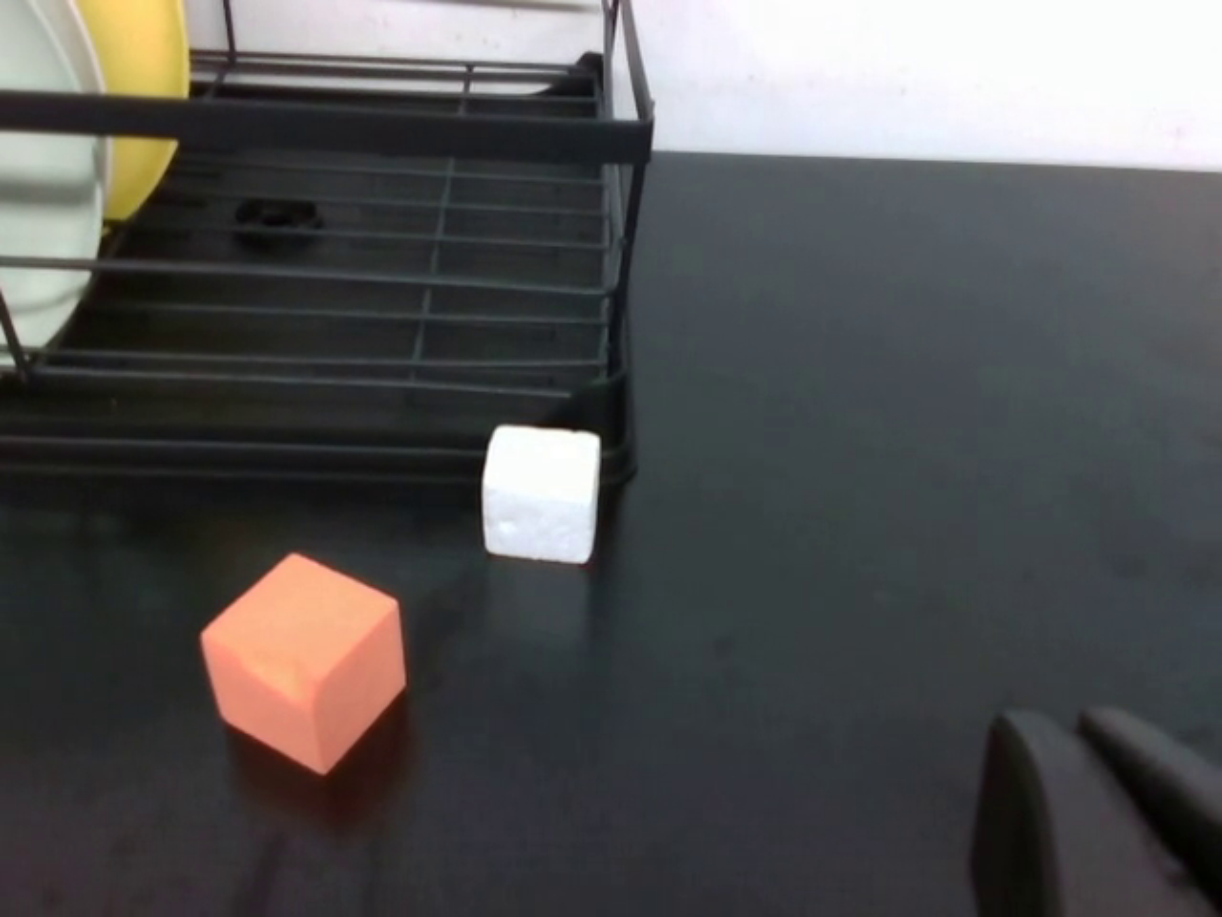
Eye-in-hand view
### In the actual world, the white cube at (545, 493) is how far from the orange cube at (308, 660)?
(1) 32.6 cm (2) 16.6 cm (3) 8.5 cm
3

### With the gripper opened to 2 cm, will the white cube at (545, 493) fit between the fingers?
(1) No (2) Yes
1

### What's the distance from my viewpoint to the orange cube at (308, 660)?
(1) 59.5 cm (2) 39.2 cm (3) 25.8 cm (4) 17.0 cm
3

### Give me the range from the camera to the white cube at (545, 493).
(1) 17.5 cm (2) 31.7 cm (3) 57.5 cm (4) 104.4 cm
2

